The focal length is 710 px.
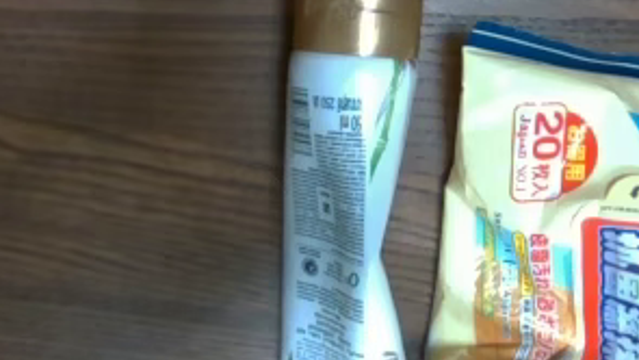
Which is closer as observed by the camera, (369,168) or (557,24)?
(369,168)

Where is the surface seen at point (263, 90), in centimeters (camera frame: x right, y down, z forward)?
(-2.3, -3.7, 30.1)

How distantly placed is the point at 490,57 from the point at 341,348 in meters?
0.128

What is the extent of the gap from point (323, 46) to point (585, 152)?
109mm

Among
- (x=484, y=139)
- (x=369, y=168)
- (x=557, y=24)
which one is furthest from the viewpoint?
(x=557, y=24)

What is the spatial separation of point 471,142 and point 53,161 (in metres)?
0.173

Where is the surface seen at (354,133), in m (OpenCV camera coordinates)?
(0.013, -0.016, 0.253)

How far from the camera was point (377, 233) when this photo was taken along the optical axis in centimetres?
26.2

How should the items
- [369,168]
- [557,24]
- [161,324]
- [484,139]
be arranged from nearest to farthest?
[369,168] < [484,139] < [557,24] < [161,324]

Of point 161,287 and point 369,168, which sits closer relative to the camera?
point 369,168

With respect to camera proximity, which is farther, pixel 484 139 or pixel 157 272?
pixel 157 272

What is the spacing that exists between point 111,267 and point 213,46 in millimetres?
106

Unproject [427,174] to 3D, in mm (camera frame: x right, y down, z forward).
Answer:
(48, -2, 310)

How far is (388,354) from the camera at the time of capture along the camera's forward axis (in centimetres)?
27.6

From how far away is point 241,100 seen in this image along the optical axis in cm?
30.2

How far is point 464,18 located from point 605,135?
0.250ft

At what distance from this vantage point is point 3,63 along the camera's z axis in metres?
0.297

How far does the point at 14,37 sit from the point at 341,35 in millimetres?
136

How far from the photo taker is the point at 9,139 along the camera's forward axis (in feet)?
0.993

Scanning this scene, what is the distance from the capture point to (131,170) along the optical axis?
0.306 m

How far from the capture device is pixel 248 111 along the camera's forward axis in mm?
302

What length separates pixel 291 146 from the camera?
0.274 m

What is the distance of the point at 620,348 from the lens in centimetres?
26.9
